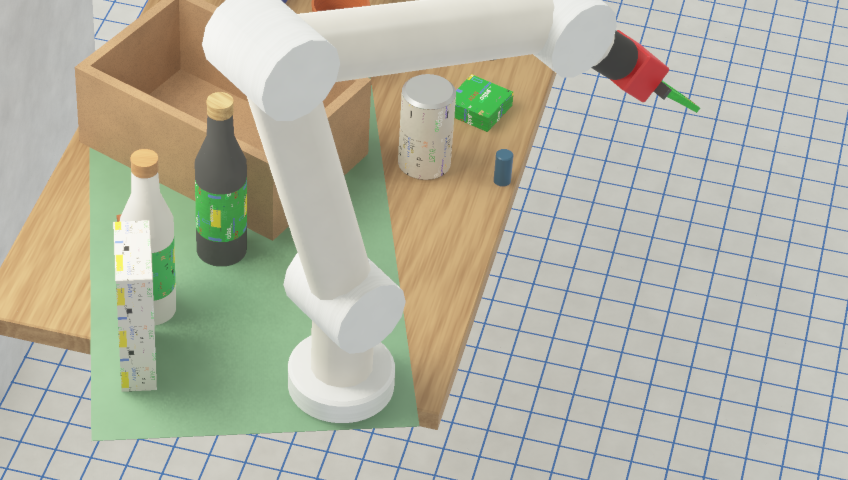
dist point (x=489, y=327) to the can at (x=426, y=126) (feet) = 3.5
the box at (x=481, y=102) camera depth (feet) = 10.0
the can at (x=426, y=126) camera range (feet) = 9.6
